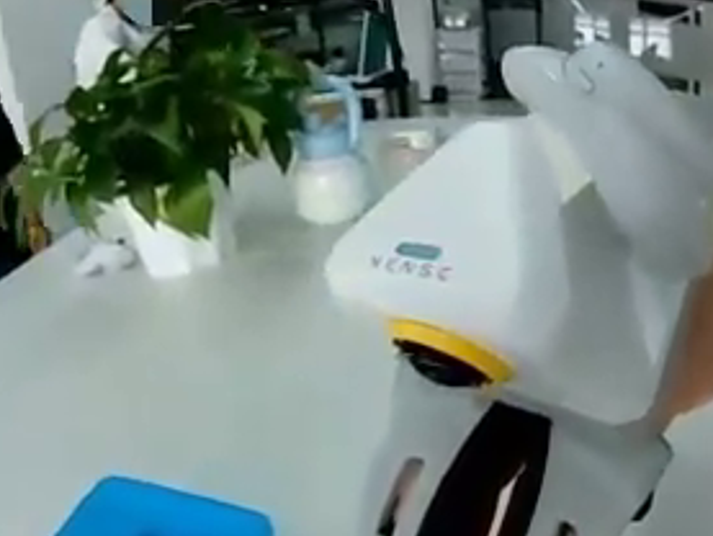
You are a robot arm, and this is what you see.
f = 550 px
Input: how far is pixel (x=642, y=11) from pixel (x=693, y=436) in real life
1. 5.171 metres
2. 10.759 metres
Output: 1.
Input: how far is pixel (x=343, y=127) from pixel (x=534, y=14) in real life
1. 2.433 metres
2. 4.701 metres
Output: 2.
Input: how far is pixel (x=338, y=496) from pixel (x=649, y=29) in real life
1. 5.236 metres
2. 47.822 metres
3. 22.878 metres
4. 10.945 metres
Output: 1.
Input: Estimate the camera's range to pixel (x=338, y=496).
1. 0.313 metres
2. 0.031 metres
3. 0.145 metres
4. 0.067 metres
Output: 1.
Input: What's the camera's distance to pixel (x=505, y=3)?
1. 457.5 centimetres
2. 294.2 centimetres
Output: 1.
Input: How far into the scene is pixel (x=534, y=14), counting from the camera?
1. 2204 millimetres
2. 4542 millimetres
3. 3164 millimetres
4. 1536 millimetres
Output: 2.
